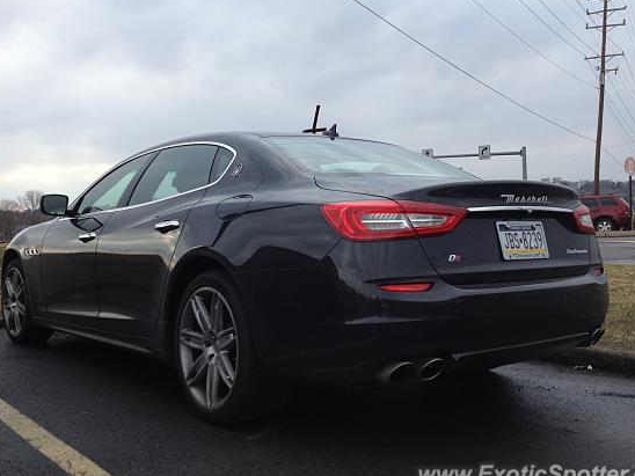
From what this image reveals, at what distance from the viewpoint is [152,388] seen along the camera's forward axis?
4.04 metres

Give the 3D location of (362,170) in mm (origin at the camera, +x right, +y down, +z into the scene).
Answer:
(232, -350, 3379)

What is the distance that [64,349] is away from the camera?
5294 millimetres

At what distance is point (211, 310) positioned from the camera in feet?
10.9

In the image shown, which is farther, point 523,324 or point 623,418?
point 623,418

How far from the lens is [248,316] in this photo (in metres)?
3.03

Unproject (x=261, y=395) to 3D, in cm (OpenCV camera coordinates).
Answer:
(-27, 75, 311)

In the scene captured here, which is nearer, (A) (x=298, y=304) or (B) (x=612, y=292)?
(A) (x=298, y=304)

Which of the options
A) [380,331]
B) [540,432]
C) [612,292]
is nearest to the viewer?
[380,331]

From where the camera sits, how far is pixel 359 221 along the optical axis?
2.71 meters

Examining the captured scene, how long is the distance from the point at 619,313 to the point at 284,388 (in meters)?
3.66

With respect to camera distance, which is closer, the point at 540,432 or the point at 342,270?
the point at 342,270

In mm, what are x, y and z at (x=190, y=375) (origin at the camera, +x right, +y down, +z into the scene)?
(-664, 721, 3428)

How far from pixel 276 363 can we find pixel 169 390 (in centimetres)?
133

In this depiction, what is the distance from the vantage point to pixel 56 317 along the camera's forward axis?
4760 millimetres

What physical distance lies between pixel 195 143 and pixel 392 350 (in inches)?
80.4

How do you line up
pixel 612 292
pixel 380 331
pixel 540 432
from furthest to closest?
pixel 612 292 → pixel 540 432 → pixel 380 331

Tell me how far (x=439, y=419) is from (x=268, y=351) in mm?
1038

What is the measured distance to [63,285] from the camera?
4.65m

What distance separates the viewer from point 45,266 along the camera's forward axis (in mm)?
4916

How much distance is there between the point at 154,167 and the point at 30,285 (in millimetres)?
1705

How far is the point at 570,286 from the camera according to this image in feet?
10.2

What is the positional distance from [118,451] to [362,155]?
202cm
